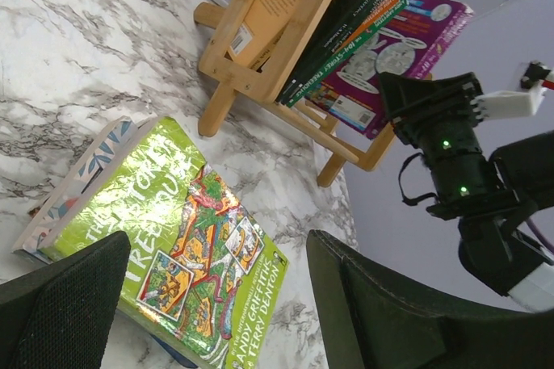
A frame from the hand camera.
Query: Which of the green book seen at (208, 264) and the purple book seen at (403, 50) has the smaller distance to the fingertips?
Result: The green book.
